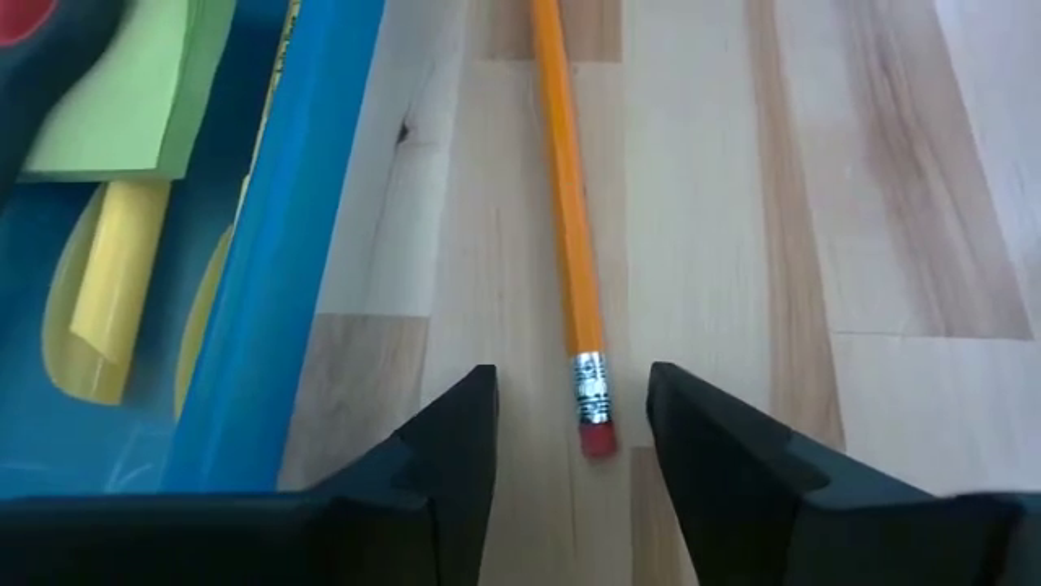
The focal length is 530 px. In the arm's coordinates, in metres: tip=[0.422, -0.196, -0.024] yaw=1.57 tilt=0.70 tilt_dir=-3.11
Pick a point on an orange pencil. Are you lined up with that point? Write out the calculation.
Orange pencil: at (583, 331)
Going straight down, the gripper lands at: (574, 390)
Gap right in the picture ≈ 0.001 m
Gap up in the picture ≈ 0.007 m
Picture right, in the arm's axes = (cos(yaw), sin(yaw)) = (cos(1.57), sin(1.57)) = (0.001, 1.000)
Picture up, in the arm's axes = (-sin(yaw), cos(yaw)) = (-1.000, 0.001)
Move = gap right * picture right + gap up * picture up = 0.001 * (0.001, 1.000) + 0.007 * (-1.000, 0.001) = (-0.007, 0.001) m
Target = tip + move = (0.422, -0.196) + (-0.007, 0.001) = (0.415, -0.195) m
Length of the move = sqrt((-0.007)^2 + 0.001^2) = 0.007 m
Lined up (within 0.02 m)? 0.007 < 0.02, so yes
